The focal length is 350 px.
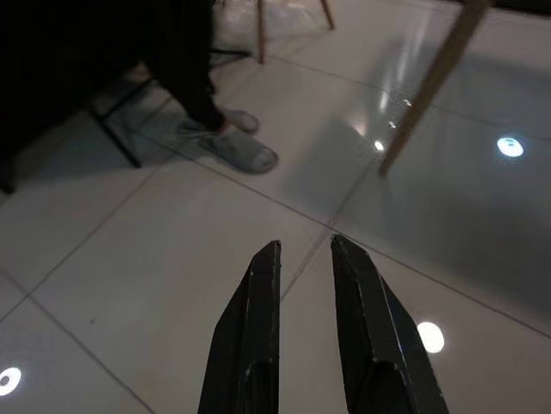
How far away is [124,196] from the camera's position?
98.8 centimetres

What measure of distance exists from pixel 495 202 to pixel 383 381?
0.984 m

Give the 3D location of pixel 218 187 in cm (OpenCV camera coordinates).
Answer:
(-17.0, -4.9, 97.5)

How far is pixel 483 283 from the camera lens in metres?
0.806

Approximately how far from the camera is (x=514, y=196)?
90.0 centimetres

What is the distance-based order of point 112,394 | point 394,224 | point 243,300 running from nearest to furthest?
point 243,300
point 112,394
point 394,224

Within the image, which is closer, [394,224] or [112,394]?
[112,394]

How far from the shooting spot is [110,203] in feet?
3.210

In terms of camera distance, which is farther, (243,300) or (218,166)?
(218,166)

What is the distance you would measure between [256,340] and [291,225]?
82.3 cm

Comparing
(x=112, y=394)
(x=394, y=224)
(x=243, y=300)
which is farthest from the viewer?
(x=394, y=224)

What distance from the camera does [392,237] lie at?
0.858 metres

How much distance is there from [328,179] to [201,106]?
1.270 ft

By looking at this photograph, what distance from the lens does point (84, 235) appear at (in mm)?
927

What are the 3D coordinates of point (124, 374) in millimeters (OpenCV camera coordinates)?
(-327, 356, 734)

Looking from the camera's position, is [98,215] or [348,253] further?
[98,215]

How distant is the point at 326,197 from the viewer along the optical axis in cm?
93.2

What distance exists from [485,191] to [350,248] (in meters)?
0.968

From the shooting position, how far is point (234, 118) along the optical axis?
1.054 m

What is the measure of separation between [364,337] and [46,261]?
1.038 meters

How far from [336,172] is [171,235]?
0.471 meters

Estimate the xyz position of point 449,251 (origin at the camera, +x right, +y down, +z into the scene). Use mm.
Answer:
(406, 110, 839)

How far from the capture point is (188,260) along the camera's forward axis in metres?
0.855
